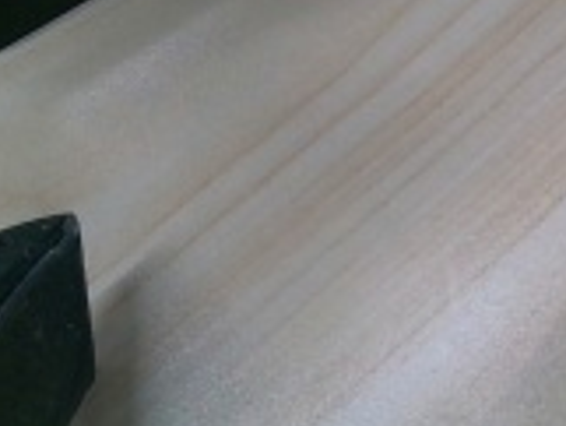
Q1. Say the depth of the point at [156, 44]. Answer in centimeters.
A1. 12.7 cm.

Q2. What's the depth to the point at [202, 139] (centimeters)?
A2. 11.8 cm.

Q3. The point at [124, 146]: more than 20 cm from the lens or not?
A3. No.

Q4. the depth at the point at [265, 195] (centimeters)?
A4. 11.3 cm.

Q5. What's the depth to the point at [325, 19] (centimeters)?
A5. 12.8 cm.

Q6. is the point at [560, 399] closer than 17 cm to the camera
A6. Yes.

